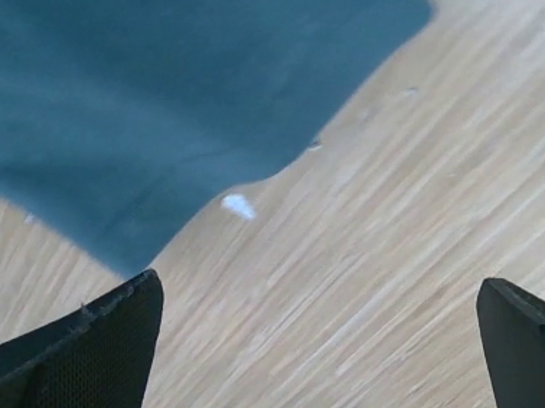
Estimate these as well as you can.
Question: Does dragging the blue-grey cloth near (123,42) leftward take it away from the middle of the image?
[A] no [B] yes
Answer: B

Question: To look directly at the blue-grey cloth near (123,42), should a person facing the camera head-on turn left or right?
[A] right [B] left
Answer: A

